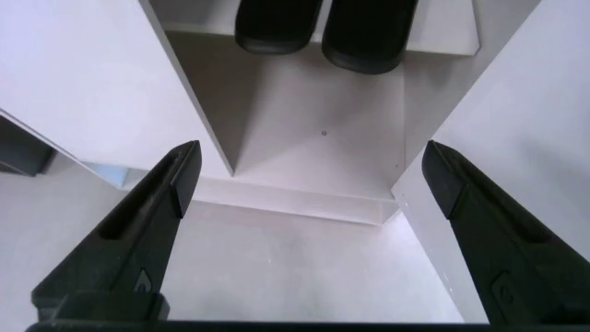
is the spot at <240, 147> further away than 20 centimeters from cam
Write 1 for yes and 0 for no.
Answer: 1
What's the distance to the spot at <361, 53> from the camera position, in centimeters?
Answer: 24.1 centimeters
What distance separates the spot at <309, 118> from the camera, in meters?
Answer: 0.499 meters
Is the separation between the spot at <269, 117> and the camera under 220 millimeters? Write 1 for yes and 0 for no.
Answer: 0
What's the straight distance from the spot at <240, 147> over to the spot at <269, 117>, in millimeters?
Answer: 70 millimeters
